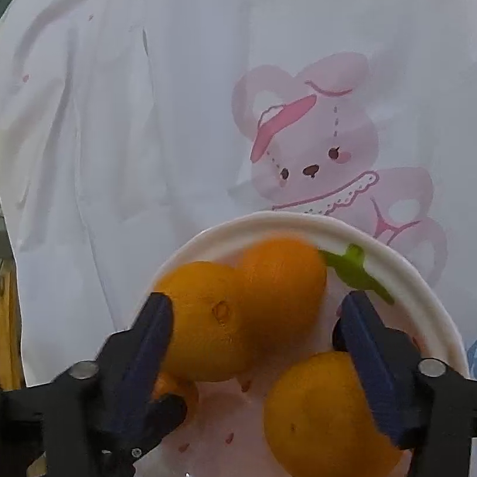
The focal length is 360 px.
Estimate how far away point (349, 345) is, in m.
0.108
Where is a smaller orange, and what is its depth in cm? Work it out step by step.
Pixel: (286, 271)
Edges: (246, 298), (325, 284)
Span in the image = sqrt((325 - 246)**2 + (298 - 284)**2) = 80 px
Real span ~ 3.4 cm
Distance = focal length * real span / span in the image = 360 * 3.4 / 80 = 15.3 cm
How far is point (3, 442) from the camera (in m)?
0.053
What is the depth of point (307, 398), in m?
0.119
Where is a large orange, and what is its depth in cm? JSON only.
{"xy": [322, 432], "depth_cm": 10.9}
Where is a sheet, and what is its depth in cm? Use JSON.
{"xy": [462, 38], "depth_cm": 14.5}
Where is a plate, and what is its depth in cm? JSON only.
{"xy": [217, 474], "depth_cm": 17.2}
